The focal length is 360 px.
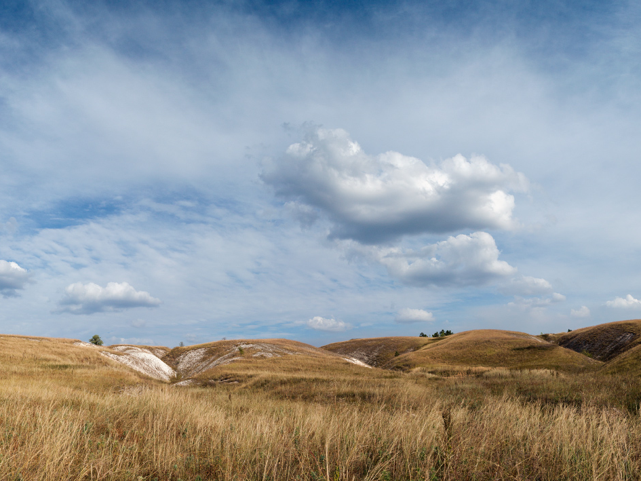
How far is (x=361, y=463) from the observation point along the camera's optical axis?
5.37 metres

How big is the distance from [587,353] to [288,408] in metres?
65.5

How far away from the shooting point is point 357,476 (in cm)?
493

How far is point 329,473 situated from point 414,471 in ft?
3.81

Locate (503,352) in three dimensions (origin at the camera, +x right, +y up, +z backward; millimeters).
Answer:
(29679, -18393, -59952)

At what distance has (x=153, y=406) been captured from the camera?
10173 millimetres

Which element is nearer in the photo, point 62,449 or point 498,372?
point 62,449

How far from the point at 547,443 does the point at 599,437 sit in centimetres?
117

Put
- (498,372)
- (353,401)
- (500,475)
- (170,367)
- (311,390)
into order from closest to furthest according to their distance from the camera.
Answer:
(500,475) → (353,401) → (311,390) → (498,372) → (170,367)

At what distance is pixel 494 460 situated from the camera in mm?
5615

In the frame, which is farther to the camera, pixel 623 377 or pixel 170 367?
pixel 170 367

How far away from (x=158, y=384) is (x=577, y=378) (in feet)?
99.9

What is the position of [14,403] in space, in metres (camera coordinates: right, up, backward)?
(-8.25, -4.43, -9.53)

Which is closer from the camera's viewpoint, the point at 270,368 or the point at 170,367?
the point at 270,368

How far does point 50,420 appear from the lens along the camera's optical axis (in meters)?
7.17

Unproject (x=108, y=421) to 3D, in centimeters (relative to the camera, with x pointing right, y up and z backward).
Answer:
(-468, -401, -785)

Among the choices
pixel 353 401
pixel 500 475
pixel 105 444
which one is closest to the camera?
pixel 500 475

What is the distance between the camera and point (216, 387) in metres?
25.7

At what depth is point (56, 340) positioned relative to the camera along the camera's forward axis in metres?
56.5

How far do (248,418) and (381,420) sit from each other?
365cm

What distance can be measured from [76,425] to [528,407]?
1200cm

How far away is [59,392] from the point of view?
528 inches

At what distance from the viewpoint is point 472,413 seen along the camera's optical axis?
991 cm
